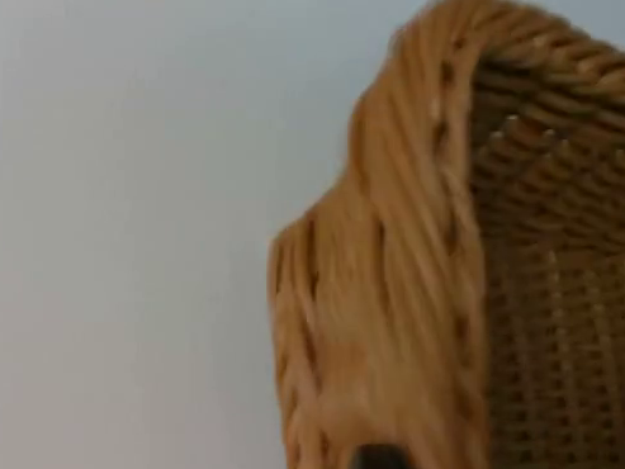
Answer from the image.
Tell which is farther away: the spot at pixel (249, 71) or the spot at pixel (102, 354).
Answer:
the spot at pixel (249, 71)
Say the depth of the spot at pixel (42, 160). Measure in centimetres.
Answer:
19.1 centimeters
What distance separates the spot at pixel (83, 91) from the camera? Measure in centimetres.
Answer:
20.0 centimeters
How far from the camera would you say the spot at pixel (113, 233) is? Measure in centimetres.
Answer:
19.9 centimeters
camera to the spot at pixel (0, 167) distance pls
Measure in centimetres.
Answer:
18.4 centimeters
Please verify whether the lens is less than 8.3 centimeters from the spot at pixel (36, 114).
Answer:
no
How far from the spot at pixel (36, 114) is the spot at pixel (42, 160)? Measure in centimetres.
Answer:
1.1 centimeters
